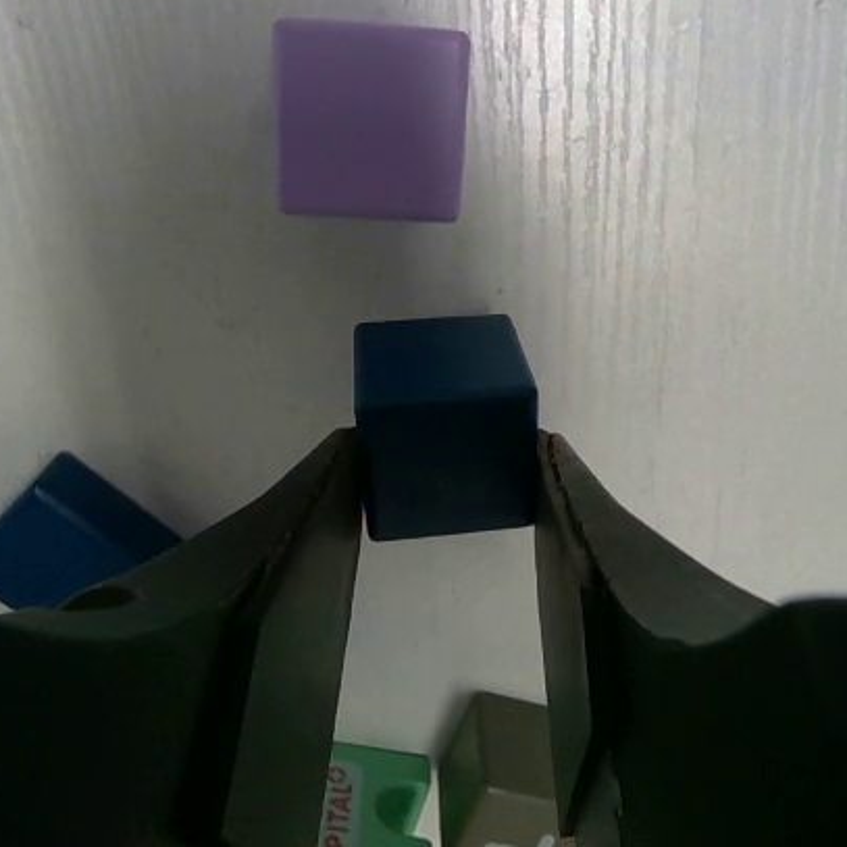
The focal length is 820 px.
Question: Suppose the picture is mirrored left-to-right. Is the dark blue cube at pixel <446, 388> then to the left or right of the blue brick at pixel <71, 533>?
Answer: Left

Question: If the green block at pixel <375, 793> is handed over to where the blue brick at pixel <71, 533> sits, which way does it travel in the image, left or right?
Answer: Left

Question: Reading the picture as a north-up map, is the blue brick at pixel <71, 533> further north than the dark blue cube at pixel <446, 388>?
Answer: No

